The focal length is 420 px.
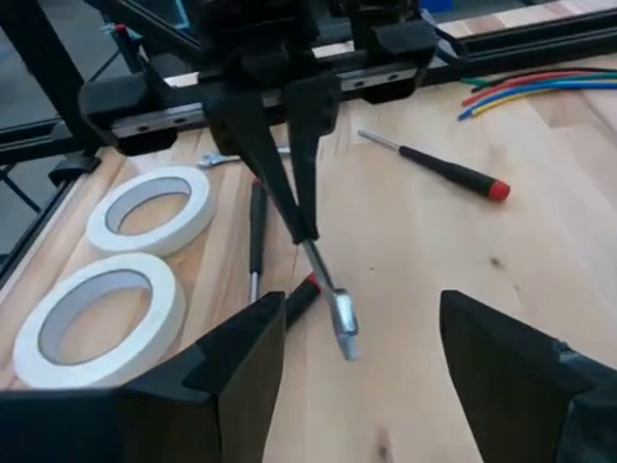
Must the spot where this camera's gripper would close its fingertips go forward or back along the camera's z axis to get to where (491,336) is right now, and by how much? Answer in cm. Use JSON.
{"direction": "back", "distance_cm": 3.2}

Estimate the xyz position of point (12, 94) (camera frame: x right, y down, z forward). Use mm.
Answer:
(-2414, -1117, 3449)

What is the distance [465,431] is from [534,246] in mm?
138

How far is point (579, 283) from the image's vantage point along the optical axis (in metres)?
0.249

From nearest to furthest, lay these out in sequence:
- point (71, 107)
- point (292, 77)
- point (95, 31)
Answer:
point (292, 77), point (71, 107), point (95, 31)

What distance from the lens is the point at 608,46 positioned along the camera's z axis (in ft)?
1.422

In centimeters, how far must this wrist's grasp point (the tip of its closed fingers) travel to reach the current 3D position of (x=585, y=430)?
6.0

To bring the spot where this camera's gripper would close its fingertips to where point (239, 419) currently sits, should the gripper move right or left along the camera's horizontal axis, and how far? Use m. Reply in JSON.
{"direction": "left", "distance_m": 0.026}

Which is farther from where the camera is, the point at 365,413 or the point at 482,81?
the point at 482,81

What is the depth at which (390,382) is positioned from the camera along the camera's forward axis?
232 mm

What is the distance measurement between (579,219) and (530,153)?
85mm

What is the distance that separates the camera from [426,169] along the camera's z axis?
1.186ft

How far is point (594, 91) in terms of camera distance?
0.391m

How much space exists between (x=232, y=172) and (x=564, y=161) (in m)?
0.302

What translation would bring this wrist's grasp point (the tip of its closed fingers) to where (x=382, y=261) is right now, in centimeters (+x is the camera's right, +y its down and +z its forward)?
(3.8, 0.3, 18.8)

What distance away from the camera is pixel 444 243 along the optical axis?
296 millimetres

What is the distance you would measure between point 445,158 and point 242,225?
189mm

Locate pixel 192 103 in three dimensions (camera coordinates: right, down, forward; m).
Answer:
(-0.061, -0.067, 0.220)

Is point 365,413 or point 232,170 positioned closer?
point 365,413

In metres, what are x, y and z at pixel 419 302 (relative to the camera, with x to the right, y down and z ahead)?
(0.072, 0.046, 0.265)

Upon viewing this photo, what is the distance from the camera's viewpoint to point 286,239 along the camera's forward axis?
1.098 feet

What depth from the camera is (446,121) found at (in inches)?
16.13

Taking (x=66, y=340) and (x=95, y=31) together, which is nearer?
(x=66, y=340)

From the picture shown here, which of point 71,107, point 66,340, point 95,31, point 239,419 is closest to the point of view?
point 239,419

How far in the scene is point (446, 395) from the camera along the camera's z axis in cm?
22.0

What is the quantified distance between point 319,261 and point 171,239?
18.3 cm

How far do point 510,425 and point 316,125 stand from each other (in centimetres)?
17.1
